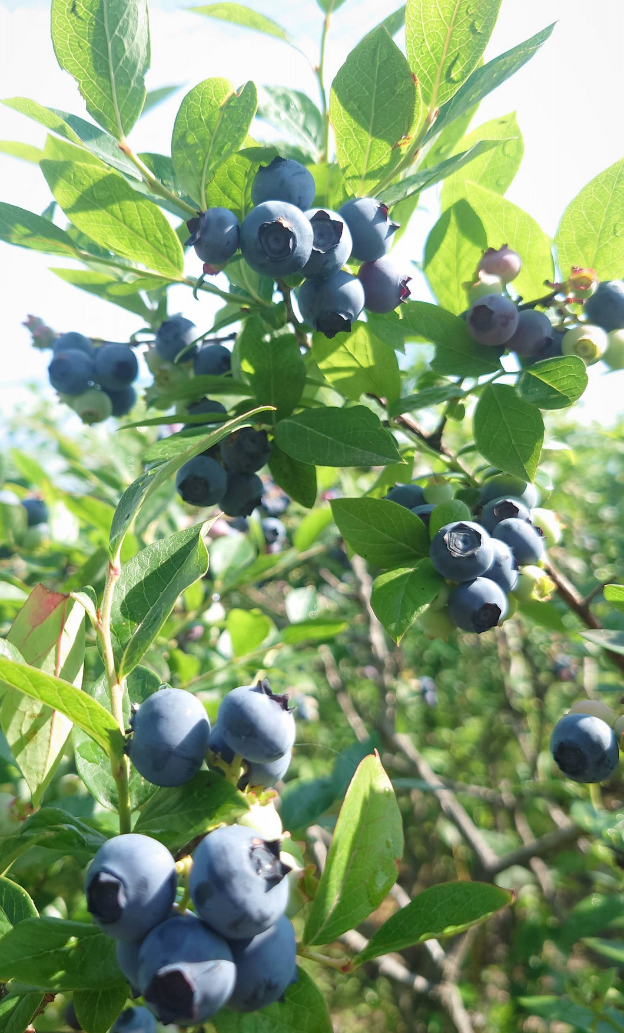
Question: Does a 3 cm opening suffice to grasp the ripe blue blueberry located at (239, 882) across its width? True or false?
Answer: True.

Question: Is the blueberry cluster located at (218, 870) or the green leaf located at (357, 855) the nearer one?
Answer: blueberry cluster

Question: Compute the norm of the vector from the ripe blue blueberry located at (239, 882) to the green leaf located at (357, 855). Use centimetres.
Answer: 3.0

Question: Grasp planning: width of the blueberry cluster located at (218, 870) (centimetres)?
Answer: 2.7

